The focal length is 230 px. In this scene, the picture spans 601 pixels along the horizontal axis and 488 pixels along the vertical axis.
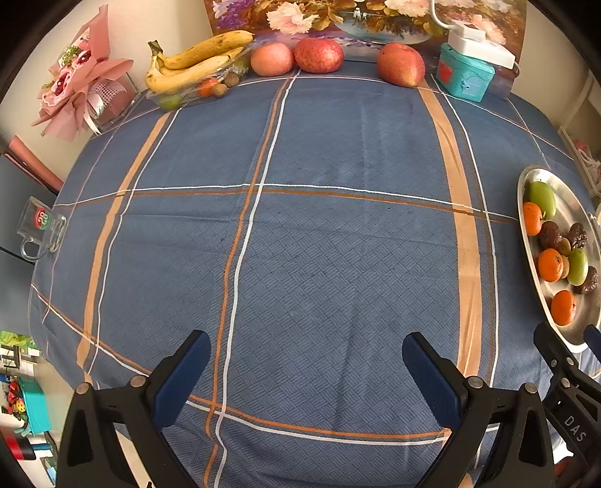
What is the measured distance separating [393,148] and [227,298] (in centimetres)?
22.8

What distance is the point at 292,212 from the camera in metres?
0.21

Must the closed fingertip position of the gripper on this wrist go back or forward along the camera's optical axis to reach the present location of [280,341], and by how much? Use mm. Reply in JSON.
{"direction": "forward", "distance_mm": 45}

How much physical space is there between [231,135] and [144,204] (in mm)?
144

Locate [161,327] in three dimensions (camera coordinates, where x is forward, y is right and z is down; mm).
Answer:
(189, -139, 63)

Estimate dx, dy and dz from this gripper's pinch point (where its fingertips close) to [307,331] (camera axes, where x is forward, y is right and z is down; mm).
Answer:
(45, 3, 18)

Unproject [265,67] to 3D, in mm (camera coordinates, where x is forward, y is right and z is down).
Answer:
(272, -63, -320)

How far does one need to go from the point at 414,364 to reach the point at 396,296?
0.09 meters

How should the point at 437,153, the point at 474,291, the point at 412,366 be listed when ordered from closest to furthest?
1. the point at 412,366
2. the point at 474,291
3. the point at 437,153

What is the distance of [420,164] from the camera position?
0.682 feet

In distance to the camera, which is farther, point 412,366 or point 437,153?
point 437,153

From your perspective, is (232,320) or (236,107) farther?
(236,107)

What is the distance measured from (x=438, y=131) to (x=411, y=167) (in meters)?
0.08

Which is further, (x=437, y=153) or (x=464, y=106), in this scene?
(x=464, y=106)

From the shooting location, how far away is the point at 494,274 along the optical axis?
0.17 m

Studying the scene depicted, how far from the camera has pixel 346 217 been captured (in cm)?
20.0

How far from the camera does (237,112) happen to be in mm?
268

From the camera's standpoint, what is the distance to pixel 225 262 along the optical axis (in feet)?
0.66

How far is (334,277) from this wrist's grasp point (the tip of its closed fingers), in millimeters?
65

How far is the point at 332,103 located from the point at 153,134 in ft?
0.99

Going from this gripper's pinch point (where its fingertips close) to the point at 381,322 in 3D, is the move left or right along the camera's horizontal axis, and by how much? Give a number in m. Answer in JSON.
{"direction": "right", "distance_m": 0.061}

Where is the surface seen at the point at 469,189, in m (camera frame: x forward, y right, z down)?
(0.194, 0.179, -0.080)

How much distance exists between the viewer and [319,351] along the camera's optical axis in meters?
0.17

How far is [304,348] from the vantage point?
0.17 meters

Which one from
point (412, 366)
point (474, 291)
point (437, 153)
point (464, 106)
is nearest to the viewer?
point (412, 366)

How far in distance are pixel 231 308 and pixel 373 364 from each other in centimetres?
12.5

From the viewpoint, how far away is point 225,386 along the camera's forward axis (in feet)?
0.55
